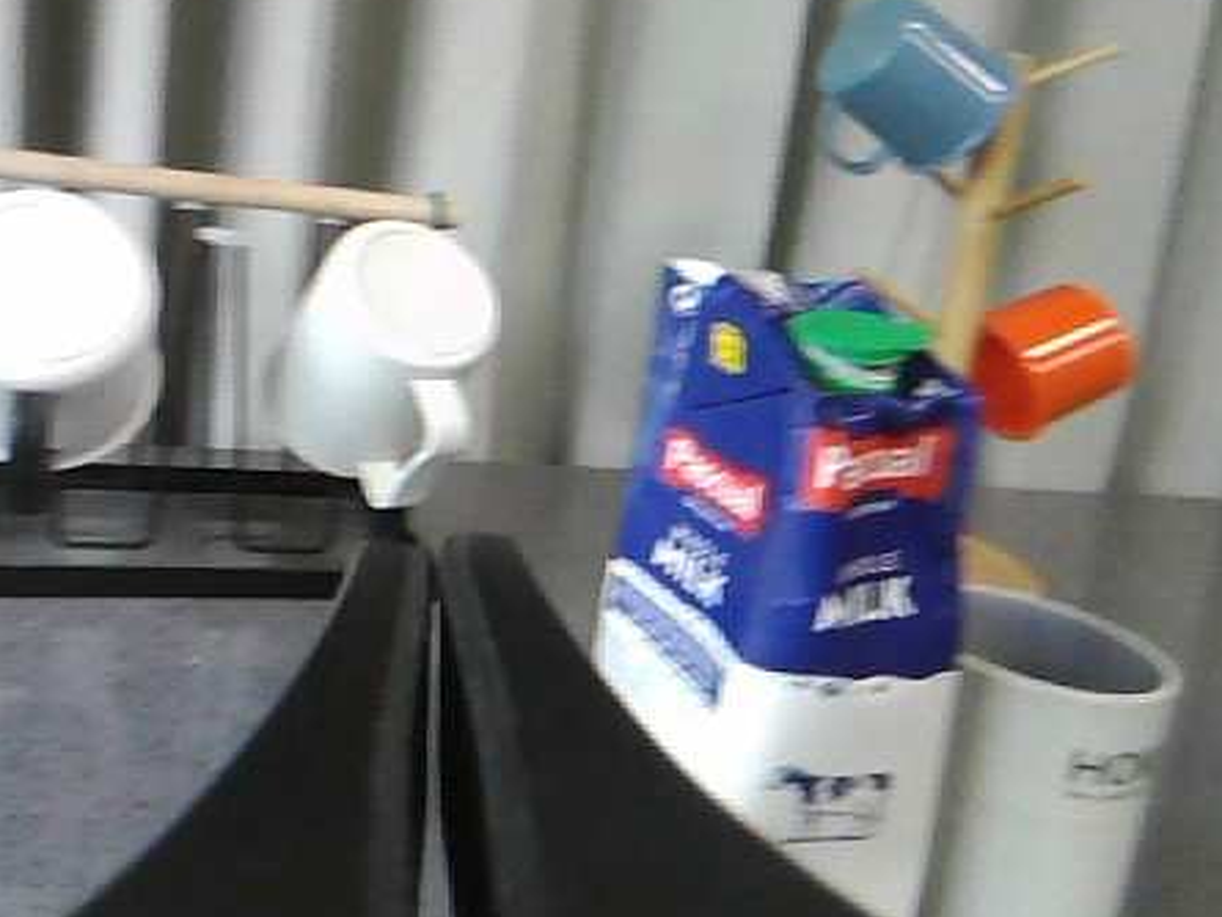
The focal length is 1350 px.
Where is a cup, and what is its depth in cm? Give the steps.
Location: (901, 67)
Endpoints: (830, 47), (977, 148)
Span in pixels = sqrt((977 - 830)**2 + (148 - 47)**2) = 178 px
Physical span ~ 9.0 cm
Depth = focal length * physical span / span in pixels = 1350 * 9.0 / 178 = 68.3 cm
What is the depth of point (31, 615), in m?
0.537
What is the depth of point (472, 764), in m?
0.085
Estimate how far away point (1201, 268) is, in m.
0.987
